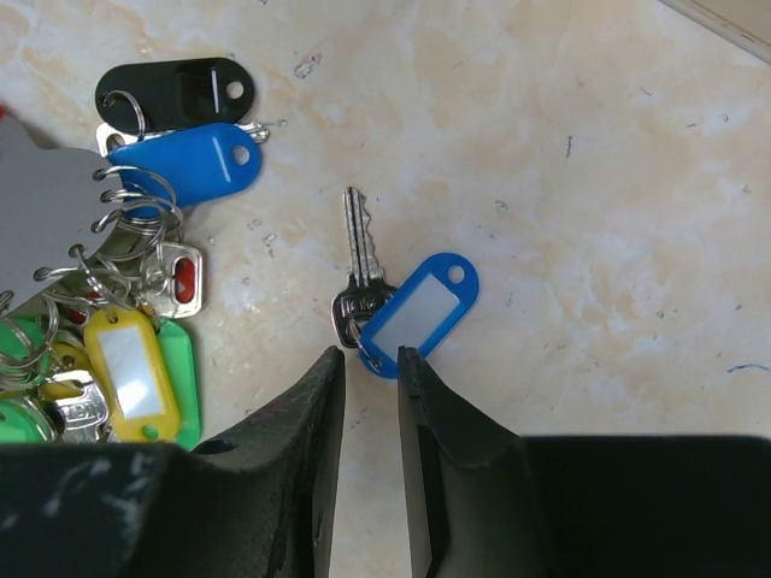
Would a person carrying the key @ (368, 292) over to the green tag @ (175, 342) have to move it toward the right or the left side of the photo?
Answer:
left
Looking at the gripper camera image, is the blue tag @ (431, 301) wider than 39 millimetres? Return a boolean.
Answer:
false
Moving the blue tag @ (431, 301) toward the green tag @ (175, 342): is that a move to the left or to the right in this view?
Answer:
left
